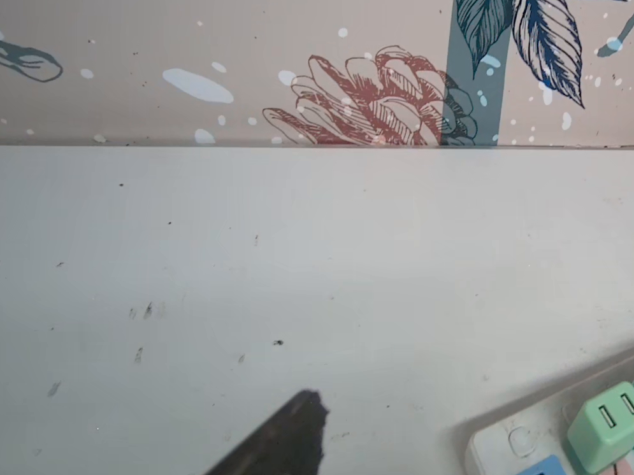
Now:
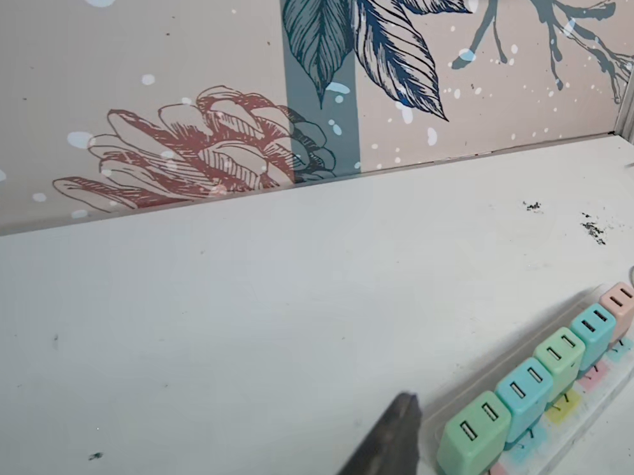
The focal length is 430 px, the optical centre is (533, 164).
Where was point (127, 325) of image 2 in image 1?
[306, 240]
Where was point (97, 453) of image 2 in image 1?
[279, 340]
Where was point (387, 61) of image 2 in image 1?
[538, 41]
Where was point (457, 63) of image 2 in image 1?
[603, 51]
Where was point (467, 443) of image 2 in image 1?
[606, 429]
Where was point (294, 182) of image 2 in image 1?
[440, 143]
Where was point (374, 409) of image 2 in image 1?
[503, 369]
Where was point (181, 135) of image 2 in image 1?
[359, 86]
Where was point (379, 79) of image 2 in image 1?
[528, 58]
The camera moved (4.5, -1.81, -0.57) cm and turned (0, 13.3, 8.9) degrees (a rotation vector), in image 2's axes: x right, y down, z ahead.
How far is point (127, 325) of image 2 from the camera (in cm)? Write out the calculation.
In image 1: (306, 240)
Lens distortion: small, but non-square pixels can throw off triangulation
Estimated depth: about 35.5 cm
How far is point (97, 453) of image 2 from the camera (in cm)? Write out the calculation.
In image 1: (279, 340)
Lens distortion: small, but non-square pixels can throw off triangulation
Estimated depth: about 28.0 cm
